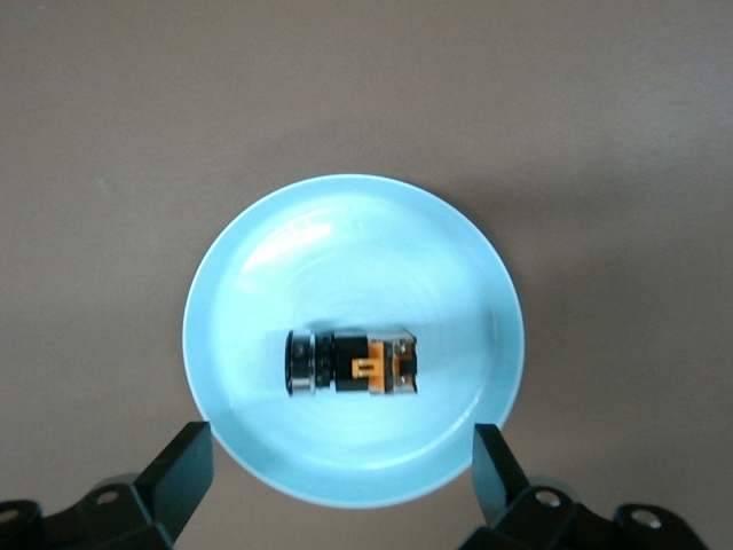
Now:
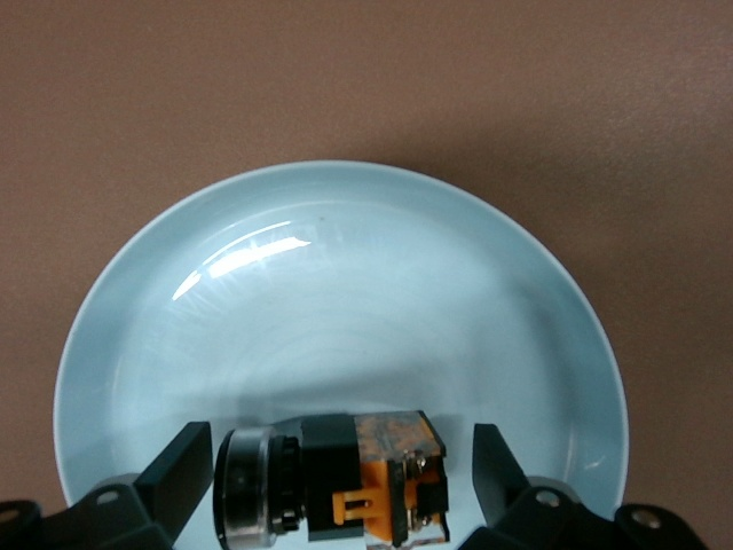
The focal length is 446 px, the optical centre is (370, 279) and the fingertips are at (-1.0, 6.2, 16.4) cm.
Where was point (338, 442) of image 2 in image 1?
[356, 335]
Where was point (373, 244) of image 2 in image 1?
[384, 230]
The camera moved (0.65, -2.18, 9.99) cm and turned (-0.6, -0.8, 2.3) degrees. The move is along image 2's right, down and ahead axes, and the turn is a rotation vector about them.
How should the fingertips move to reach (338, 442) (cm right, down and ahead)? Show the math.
In image 1: (356, 335)
Lens distortion: small
Corrected for the turn = (356, 335) rotated by (0.6, 0.8, -2.3) degrees = (364, 331)
Parallax in y = 331 − 442 = -111 px
Pixels from centre = 331 − 279 = 52 px
Depth = (focal length × move down − pixels from centre × move ahead) ÷ parallax = (446 × (-2.18) − 52 × 9.99) ÷ (-111) = (-972.28 − 519.48) ÷ (-111) = -1491.76 ÷ (-111) = 13.4 cm
Right of the camera = (x − centre x) × depth ÷ focal length = (338 − 370) × 13.4 ÷ 446 = -1.0 cm
Down from the camera = (y − centre y) × depth ÷ focal length = (442 − 279) × 13.4 ÷ 446 = 4.9 cm
Offset = (right, down, depth) − fingertips = (-1.0, 4.9, 13.4) − (-1.0, 6.2, 16.4) = (0.0, -1.3, -3.0) cm
Is that point where the fingertips would close? maybe
